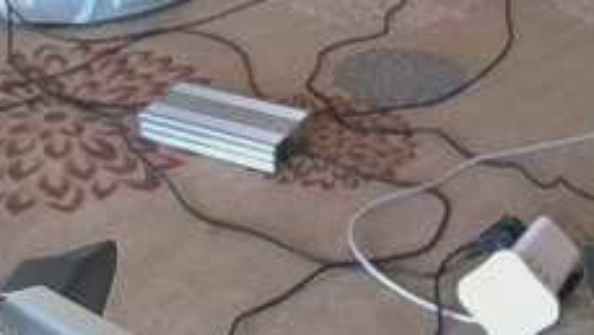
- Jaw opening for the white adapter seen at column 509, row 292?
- Approximately 3.9 in.
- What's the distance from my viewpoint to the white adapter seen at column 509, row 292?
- Approximately 47.7 in.
